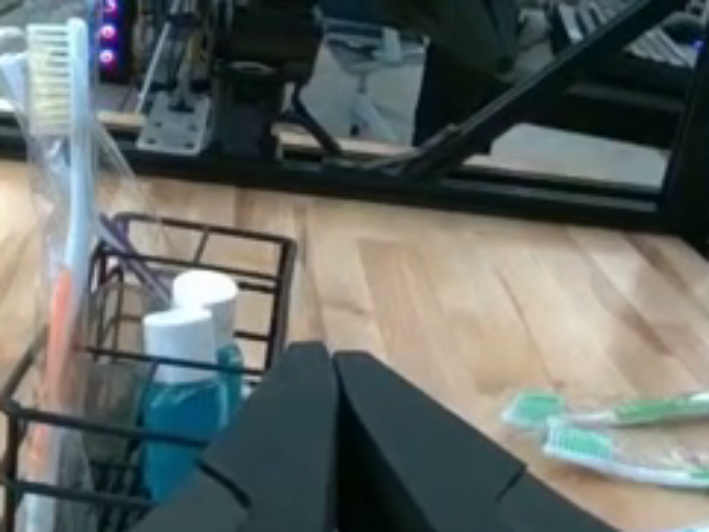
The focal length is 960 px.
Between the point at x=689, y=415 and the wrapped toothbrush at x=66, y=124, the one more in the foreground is the wrapped toothbrush at x=66, y=124.
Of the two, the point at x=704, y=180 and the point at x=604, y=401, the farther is the point at x=704, y=180.
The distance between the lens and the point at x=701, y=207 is 79.5 cm.
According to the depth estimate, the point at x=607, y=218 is 80.4 cm from the camera.
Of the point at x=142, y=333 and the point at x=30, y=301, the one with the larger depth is the point at x=30, y=301.
